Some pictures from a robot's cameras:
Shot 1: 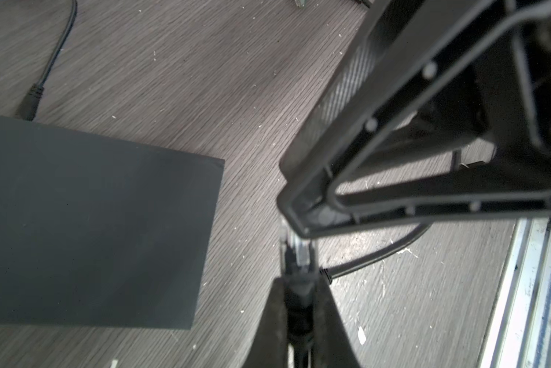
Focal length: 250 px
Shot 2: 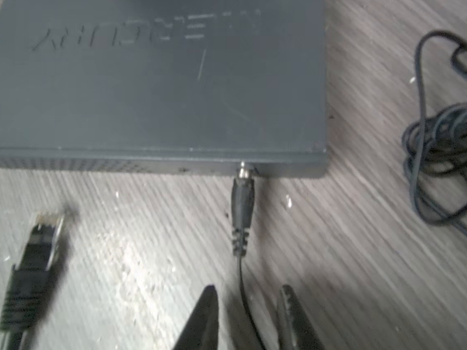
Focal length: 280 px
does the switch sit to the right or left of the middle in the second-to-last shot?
left

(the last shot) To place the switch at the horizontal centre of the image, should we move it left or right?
right

